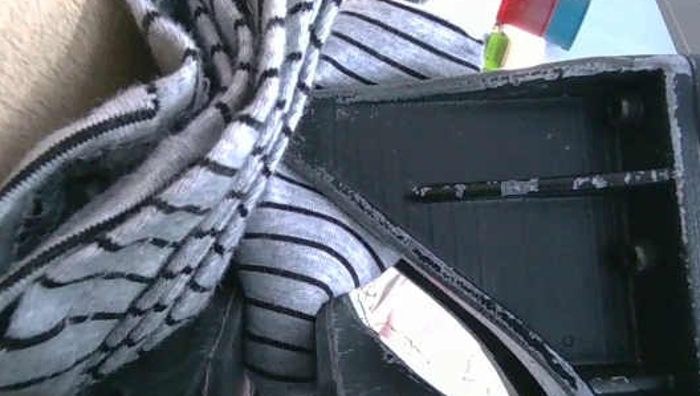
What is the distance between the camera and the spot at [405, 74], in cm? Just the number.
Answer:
12.0
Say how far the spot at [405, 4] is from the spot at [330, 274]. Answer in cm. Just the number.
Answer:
5.9
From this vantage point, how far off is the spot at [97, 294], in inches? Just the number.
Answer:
2.7
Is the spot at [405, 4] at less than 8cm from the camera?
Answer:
nope
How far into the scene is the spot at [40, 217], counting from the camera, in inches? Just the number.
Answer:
2.5
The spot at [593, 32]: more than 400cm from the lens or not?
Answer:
nope
